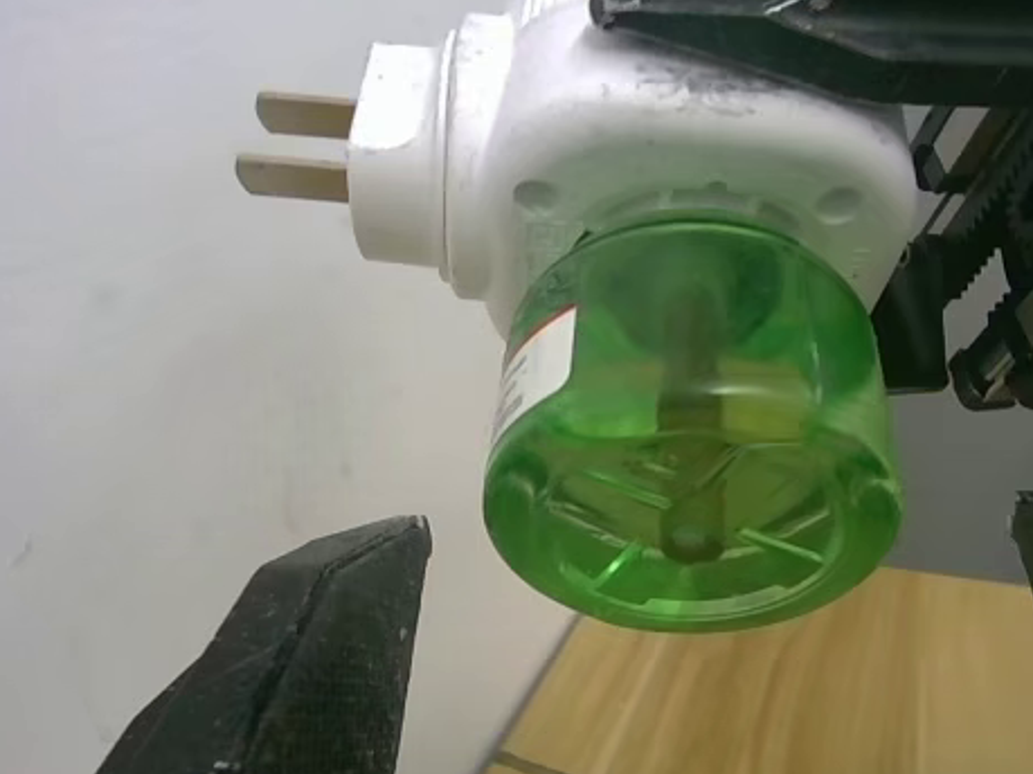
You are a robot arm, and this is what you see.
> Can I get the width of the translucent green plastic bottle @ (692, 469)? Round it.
0.04 m
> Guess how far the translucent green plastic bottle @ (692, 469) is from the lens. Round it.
0.10 m
